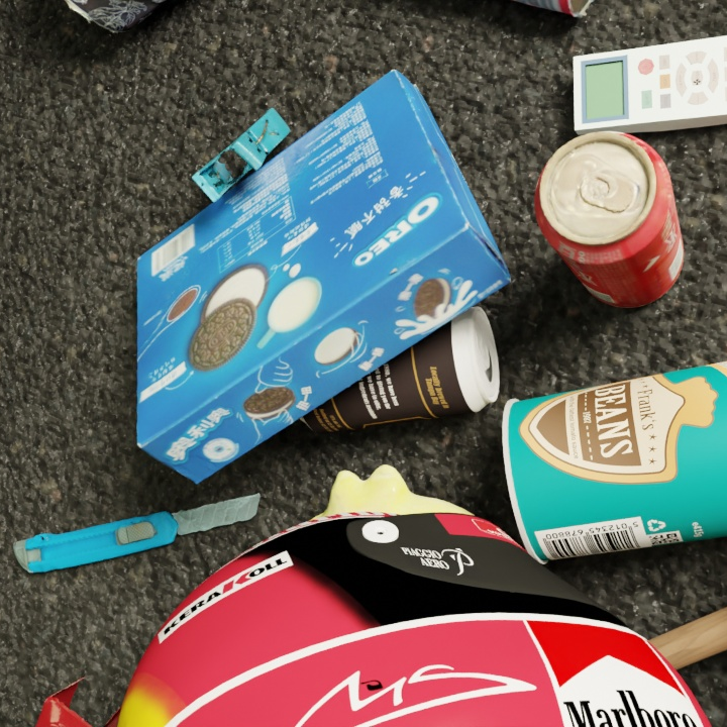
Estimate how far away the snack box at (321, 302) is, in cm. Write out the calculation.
Edge pixels: (136, 435), (480, 208)
Actual size ~ 26.5 cm
Size in pixels = sqrt((480 - 136)**2 + (435 - 208)**2) = 412 px
Focal length ~ 930 px
Distance from the camera = focal length * actual size / size in pixels = 930 * 26.5 / 412 = 59.8 cm
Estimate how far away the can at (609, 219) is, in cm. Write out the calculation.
Edge pixels: (613, 132), (613, 306)
Actual size ~ 9.7 cm
Size in pixels = 306 - 132 = 174 px
Distance from the camera = focal length * actual size / size in pixels = 930 * 9.7 / 174 = 51.8 cm
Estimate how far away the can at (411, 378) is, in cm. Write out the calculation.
Edge pixels: (308, 427), (487, 314)
Actual size ~ 13.8 cm
Size in pixels = sqrt((487 - 308)**2 + (427 - 314)**2) = 212 px
Distance from the camera = focal length * actual size / size in pixels = 930 * 13.8 / 212 = 60.5 cm
